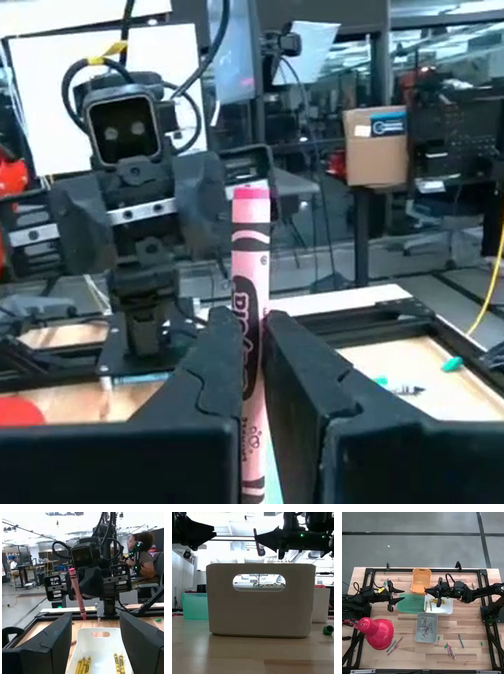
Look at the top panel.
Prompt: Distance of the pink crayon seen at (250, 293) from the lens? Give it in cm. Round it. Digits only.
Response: 10

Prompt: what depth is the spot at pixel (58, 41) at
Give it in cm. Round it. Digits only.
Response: 285

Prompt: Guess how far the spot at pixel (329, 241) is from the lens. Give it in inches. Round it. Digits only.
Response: 144

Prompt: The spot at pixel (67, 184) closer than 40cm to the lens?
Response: yes

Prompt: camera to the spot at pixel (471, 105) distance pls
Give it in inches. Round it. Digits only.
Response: 82

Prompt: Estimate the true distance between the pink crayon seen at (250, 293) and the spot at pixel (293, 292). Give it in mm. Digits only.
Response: 2880

